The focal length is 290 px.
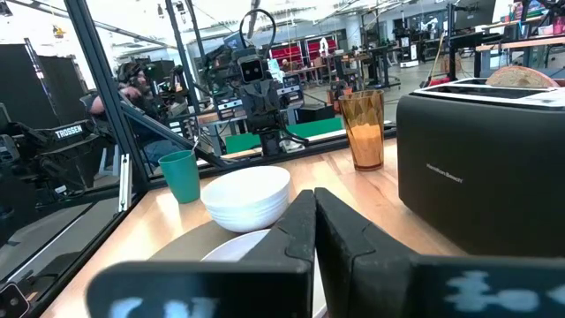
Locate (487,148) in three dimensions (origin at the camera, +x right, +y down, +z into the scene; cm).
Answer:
(18.8, -1.0, 26.0)

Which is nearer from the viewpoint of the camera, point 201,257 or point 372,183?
point 201,257

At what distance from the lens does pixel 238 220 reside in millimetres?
431

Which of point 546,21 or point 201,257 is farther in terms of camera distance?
point 546,21

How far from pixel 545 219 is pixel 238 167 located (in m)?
0.652

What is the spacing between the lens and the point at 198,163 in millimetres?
841

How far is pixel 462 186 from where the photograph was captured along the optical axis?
0.302 meters

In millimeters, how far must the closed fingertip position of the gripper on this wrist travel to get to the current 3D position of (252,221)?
338

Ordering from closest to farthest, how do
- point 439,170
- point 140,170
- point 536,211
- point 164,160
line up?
point 536,211 → point 439,170 → point 164,160 → point 140,170

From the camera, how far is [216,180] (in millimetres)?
523

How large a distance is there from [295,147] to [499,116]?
1.935ft

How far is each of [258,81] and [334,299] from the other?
1.829 ft

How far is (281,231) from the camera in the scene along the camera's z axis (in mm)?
72

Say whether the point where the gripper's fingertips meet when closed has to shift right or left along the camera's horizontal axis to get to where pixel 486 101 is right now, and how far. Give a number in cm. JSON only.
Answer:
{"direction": "right", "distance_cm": 18.5}

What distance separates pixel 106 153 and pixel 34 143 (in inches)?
7.77

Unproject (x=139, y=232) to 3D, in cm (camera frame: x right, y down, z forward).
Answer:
(-27.4, 14.1, 55.2)

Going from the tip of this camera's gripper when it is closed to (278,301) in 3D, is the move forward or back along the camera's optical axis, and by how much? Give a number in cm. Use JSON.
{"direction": "back", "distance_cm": 7.2}

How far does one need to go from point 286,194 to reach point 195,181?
28.8cm

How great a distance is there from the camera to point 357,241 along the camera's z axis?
0.218 ft

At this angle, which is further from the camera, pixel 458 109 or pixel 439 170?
pixel 439 170

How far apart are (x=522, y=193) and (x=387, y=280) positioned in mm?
265

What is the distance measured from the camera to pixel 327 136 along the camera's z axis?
0.929m

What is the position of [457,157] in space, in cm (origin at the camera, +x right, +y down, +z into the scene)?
(18.4, -0.2, 30.0)

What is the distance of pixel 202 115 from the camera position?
7.035 feet

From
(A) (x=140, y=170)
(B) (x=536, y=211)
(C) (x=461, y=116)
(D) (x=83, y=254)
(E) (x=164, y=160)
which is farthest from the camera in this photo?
(A) (x=140, y=170)

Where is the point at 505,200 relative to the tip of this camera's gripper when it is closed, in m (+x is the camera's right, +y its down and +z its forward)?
(0.187, 0.018, 0.143)

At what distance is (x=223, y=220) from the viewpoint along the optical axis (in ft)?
1.436
